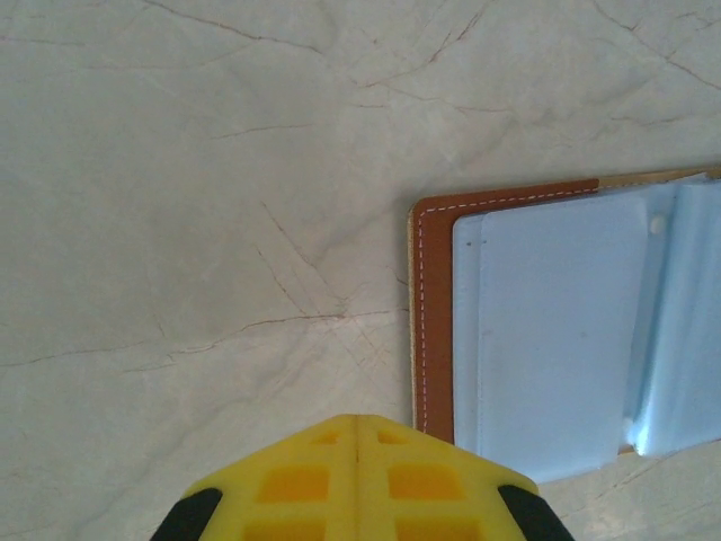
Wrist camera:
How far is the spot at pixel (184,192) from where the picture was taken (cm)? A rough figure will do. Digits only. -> 11
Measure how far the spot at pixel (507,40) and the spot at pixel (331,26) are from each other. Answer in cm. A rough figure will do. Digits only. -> 4
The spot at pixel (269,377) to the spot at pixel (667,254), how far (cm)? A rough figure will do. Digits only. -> 12
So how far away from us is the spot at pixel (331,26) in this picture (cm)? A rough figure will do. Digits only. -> 10
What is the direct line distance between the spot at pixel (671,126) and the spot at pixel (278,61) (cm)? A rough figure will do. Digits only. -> 11
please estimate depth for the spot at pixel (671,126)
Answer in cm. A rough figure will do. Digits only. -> 13
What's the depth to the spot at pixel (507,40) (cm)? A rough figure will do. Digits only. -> 11
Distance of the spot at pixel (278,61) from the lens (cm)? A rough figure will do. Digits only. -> 10
